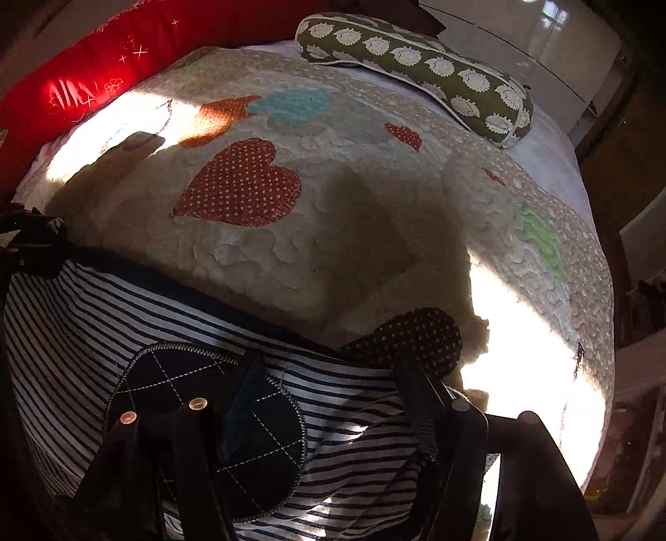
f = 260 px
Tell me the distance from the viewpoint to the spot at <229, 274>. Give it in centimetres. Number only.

14.2

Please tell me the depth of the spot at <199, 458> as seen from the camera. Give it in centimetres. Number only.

5.3

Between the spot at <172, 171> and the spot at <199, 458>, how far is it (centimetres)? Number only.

20.7

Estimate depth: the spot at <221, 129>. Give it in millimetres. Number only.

193

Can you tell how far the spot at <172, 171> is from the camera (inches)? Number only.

6.7

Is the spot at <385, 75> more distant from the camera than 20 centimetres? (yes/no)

Yes.

